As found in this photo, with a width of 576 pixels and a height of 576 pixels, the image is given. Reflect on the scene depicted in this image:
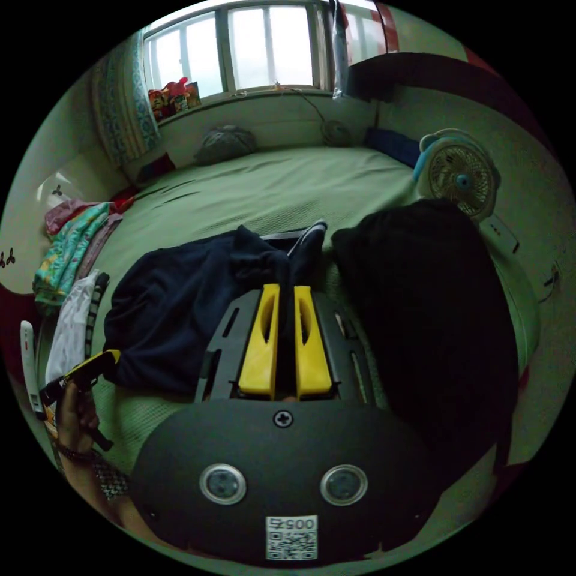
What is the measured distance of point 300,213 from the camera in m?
0.368

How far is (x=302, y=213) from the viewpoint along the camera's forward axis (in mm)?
367

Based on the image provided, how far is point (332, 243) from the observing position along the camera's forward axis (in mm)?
228

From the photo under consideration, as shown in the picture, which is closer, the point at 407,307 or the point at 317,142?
the point at 407,307

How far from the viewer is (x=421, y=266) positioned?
0.152m

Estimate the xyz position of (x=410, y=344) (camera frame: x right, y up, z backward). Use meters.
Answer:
(0.109, -0.046, -0.124)

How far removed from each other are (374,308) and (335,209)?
0.305m

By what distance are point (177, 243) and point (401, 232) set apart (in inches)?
17.92

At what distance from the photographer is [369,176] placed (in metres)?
0.517

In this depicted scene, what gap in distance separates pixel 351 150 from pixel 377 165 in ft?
1.084

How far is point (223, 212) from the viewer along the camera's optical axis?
16.02 inches

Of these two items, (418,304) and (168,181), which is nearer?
(418,304)

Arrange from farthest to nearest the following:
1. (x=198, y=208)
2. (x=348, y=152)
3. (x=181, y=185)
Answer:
(x=348, y=152) → (x=181, y=185) → (x=198, y=208)

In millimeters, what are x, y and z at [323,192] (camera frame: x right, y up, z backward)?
(95, 286, -423)

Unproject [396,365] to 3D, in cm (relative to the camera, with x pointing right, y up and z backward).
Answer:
(9.9, -6.7, -12.8)

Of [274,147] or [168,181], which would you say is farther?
[274,147]

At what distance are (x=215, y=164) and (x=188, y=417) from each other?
1.200 m

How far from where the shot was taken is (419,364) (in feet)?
0.367

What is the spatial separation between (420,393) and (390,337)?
0.196ft

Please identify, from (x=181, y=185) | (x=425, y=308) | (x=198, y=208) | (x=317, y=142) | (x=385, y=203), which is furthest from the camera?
(x=317, y=142)

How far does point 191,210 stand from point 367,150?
1.136 metres

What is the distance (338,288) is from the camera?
9.83 inches

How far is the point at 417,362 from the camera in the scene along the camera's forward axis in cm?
11.4
